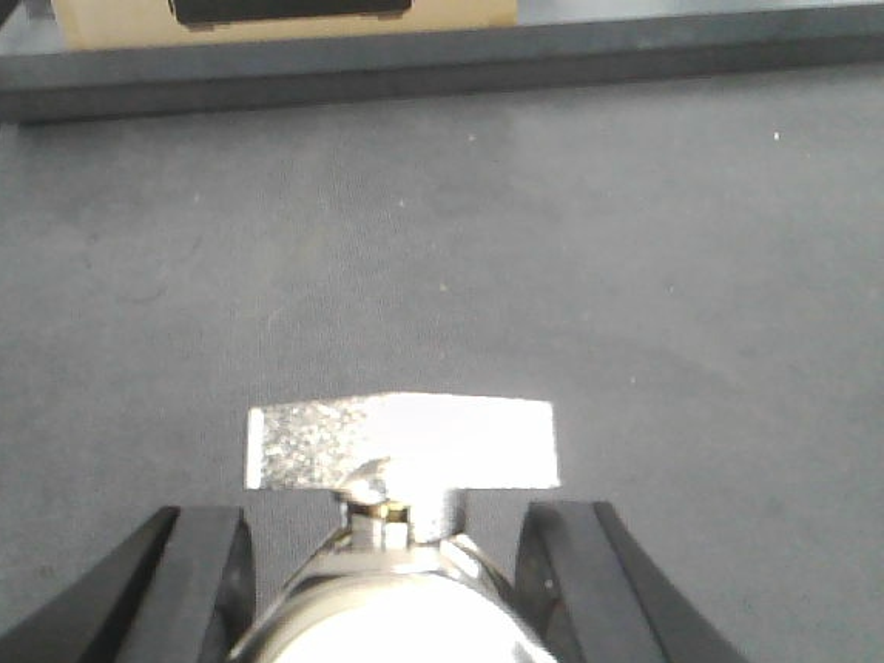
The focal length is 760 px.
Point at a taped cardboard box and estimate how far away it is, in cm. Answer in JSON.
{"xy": [145, 26], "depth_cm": 73.3}
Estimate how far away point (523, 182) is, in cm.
75.9
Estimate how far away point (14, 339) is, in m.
0.626
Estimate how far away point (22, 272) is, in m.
0.679
